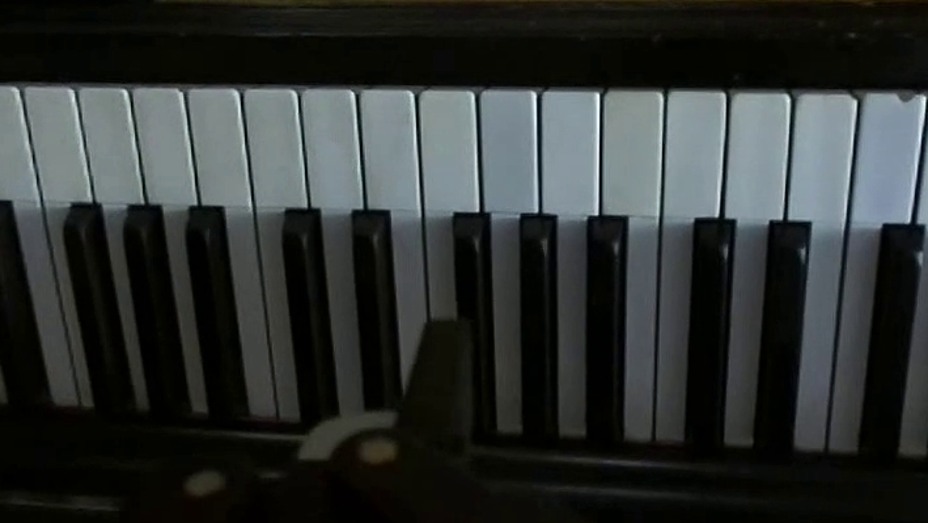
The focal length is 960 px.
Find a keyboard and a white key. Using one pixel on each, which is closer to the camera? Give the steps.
Keyboard: at (22, 231), depth ≈ 40.9 cm
White key: at (691, 181), depth ≈ 36.0 cm
Depths: 36.0 < 40.9
Closer: white key
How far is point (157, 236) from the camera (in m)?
0.396
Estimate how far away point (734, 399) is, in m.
0.384
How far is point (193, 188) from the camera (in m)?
0.390
